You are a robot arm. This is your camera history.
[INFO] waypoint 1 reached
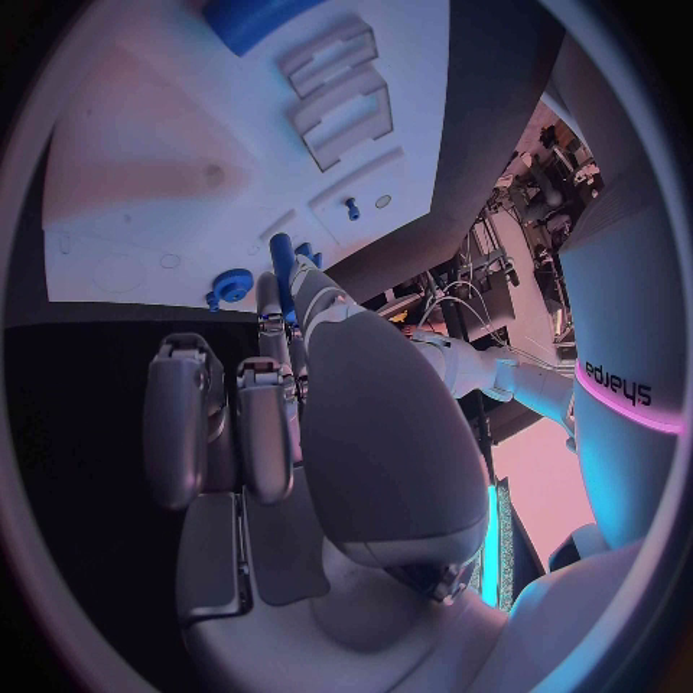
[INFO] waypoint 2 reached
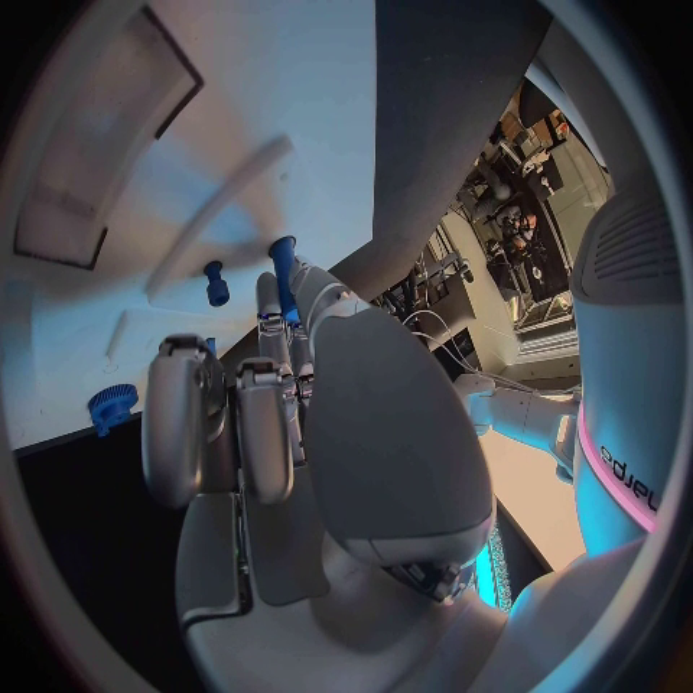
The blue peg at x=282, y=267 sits 0.129m from the camera.
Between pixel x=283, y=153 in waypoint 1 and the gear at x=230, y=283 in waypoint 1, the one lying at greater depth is the gear at x=230, y=283 in waypoint 1.
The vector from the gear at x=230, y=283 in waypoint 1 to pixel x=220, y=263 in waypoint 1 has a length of 0.037m.
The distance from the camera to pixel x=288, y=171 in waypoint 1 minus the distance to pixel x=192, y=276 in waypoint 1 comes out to -0.057m.
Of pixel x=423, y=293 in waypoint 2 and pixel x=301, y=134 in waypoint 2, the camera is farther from pixel x=423, y=293 in waypoint 2.
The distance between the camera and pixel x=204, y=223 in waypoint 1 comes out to 0.144m.
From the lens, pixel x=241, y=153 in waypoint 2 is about 0.062m away.
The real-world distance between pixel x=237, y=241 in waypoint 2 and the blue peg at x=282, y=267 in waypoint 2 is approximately 0.037m.
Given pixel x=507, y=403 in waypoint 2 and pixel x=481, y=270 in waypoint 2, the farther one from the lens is pixel x=481, y=270 in waypoint 2.
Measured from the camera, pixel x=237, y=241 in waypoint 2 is 0.099m away.
